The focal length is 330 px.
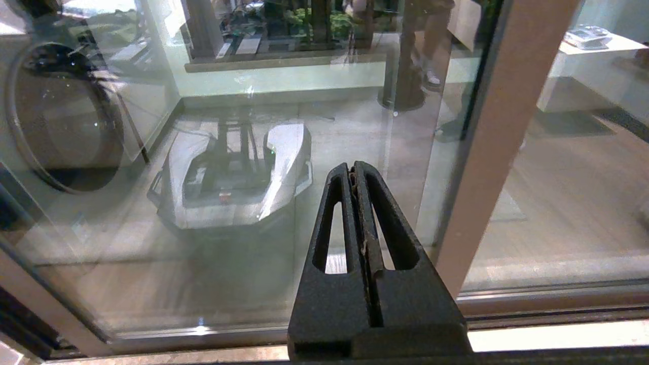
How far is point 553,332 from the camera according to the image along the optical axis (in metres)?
0.96

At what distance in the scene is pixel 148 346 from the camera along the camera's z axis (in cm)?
94.4

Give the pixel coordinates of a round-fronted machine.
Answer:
(61,122)

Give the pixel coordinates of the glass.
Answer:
(253,244)

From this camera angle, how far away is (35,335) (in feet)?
2.90

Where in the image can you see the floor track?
(557, 304)
